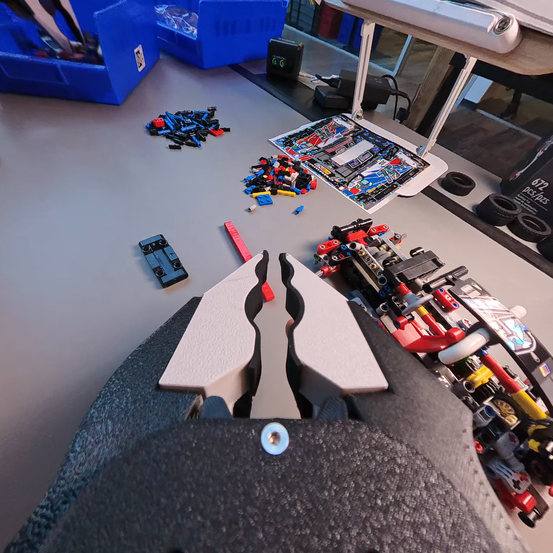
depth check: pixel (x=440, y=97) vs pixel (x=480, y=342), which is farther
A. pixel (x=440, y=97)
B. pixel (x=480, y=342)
A
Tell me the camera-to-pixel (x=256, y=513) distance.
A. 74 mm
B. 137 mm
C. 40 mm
C
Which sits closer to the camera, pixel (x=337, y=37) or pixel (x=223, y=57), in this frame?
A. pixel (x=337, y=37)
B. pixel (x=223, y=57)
B
